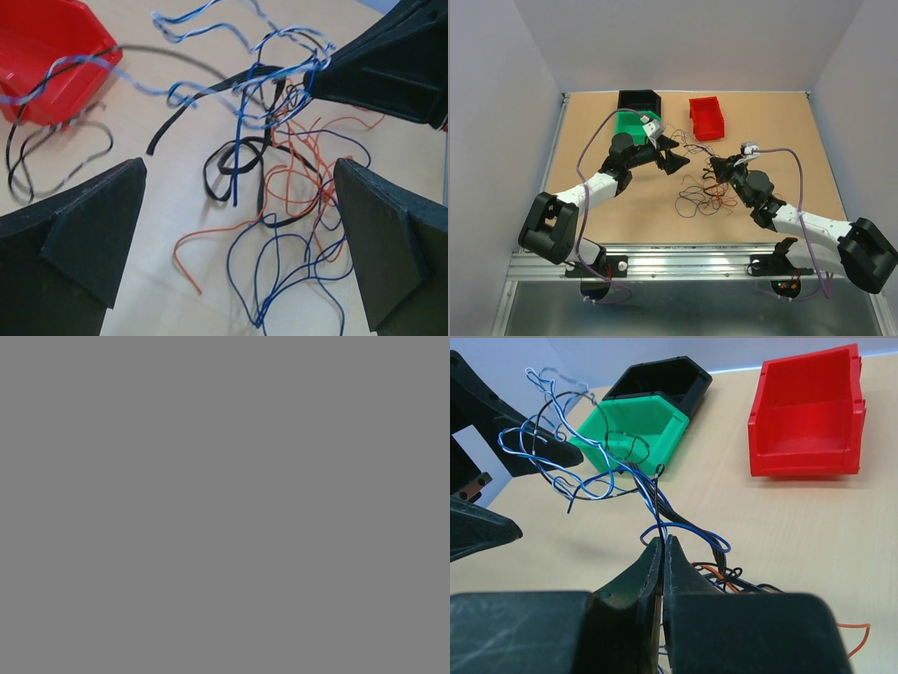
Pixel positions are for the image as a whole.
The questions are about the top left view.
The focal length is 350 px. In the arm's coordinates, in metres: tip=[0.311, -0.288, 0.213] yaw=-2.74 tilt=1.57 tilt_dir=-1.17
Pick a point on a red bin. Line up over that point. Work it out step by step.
Red bin: pixel (28, 54)
Spot straight below the gripper: (193, 288)
Error right in the picture ≈ -0.216 m
Error up in the picture ≈ 0.233 m
Picture right, in the arm's axes = (cos(yaw), sin(yaw)) = (cos(-2.74), sin(-2.74)) = (-0.920, -0.391)
Picture up, in the arm's axes = (-sin(yaw), cos(yaw)) = (0.391, -0.920)
Move = error right × picture right + error up × picture up = -0.216 × (-0.920, -0.391) + 0.233 × (0.391, -0.920) = (0.290, -0.130) m
Goal = tip + move = (0.311, -0.288) + (0.290, -0.130) = (0.601, -0.418) m
Distance to move = √(0.290² + (-0.130)²) = 0.318 m
Lined up before moving (within 0.02 m)? 0.318 ≥ 0.02, so no
